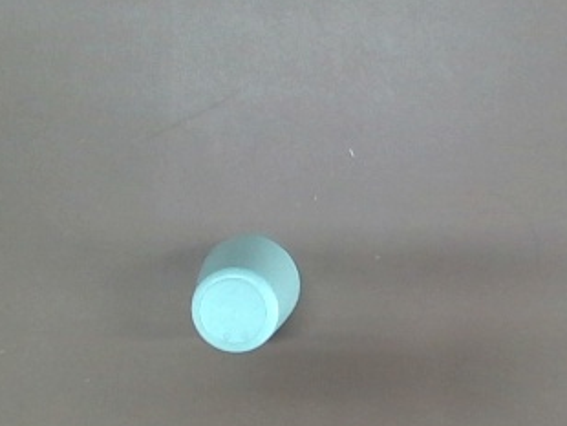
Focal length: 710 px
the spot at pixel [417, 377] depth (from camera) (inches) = 21.2
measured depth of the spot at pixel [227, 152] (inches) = 20.8
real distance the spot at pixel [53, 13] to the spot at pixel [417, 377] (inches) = 15.0
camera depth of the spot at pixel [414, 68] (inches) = 20.1
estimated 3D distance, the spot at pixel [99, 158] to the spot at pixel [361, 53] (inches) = 8.1
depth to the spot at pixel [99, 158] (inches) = 21.1
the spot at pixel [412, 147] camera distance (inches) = 20.4
